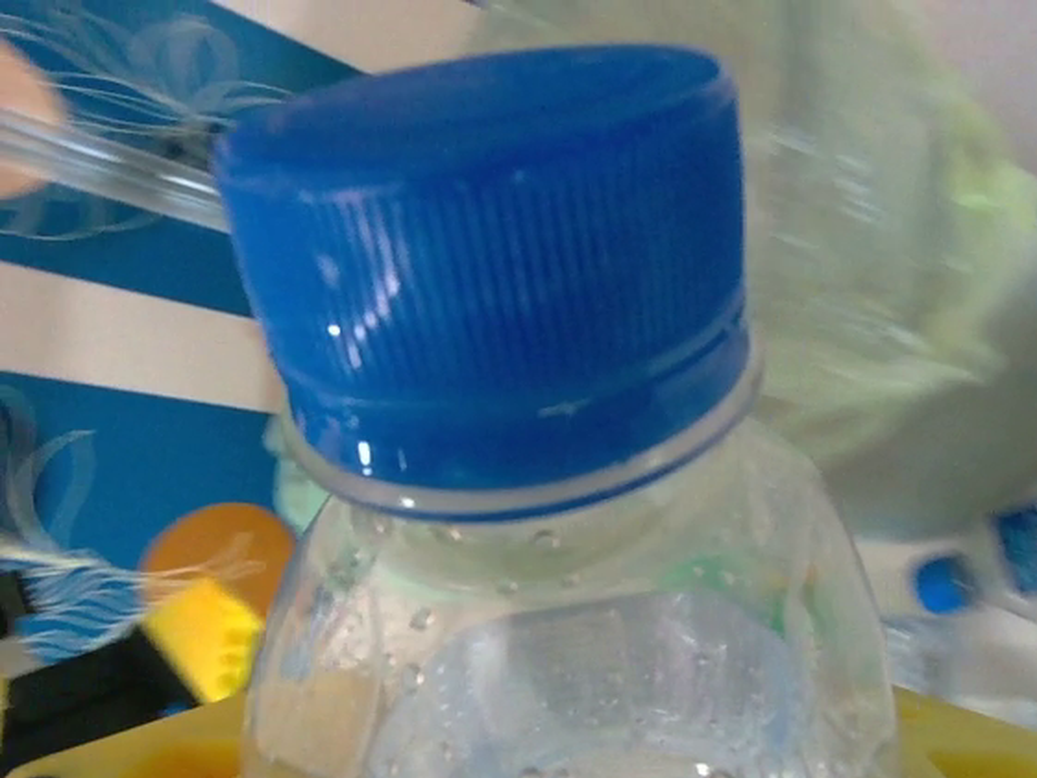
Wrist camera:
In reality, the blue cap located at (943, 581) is 2.6 cm wide.
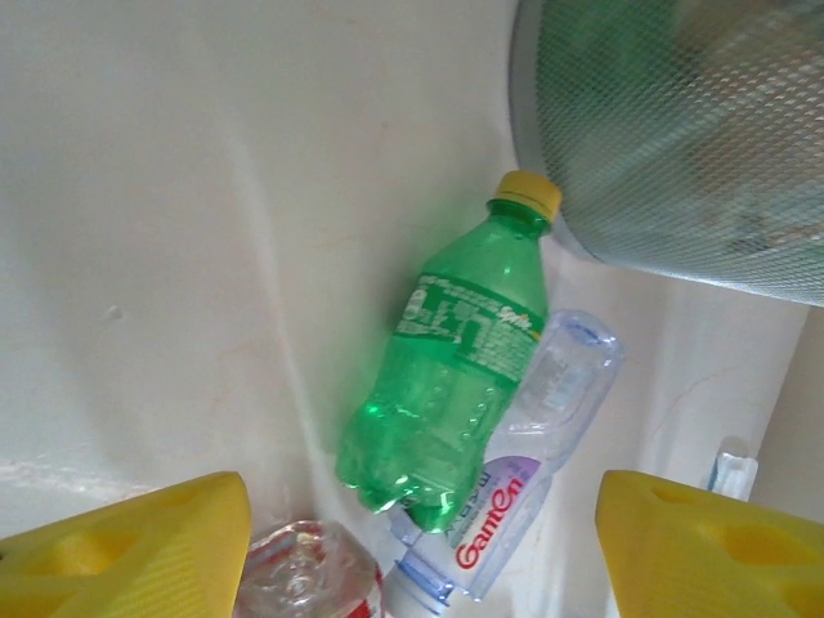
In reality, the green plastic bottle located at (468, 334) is 5.6 cm wide.
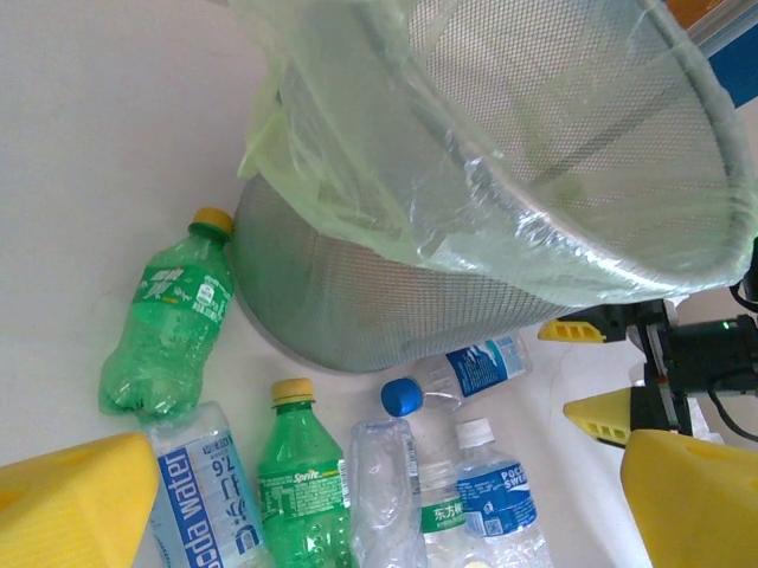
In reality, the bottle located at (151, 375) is 5.9 cm wide.
